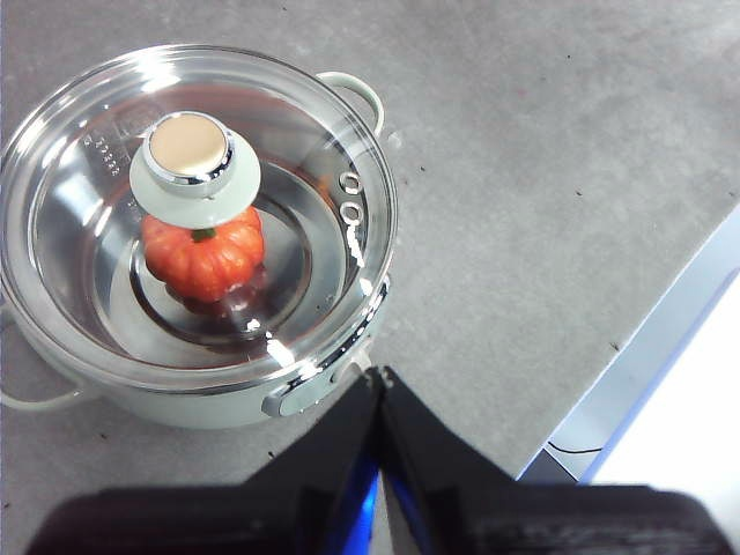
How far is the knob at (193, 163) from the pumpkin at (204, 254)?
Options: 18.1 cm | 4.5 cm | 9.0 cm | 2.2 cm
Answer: 9.0 cm
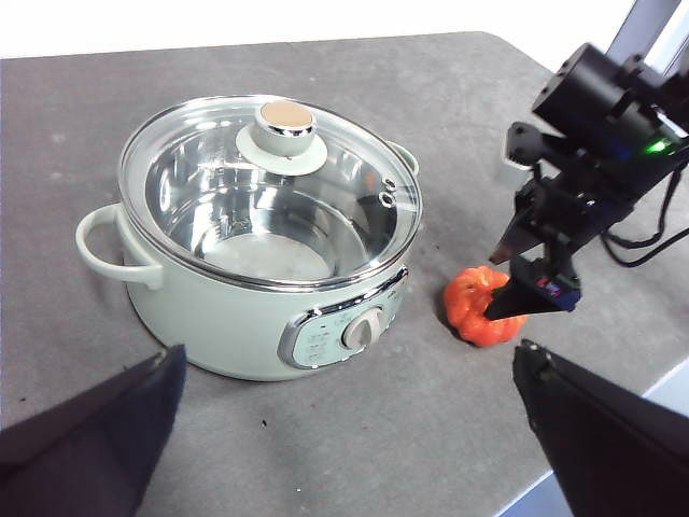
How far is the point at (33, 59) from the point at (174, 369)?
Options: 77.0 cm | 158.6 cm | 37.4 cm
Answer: 77.0 cm
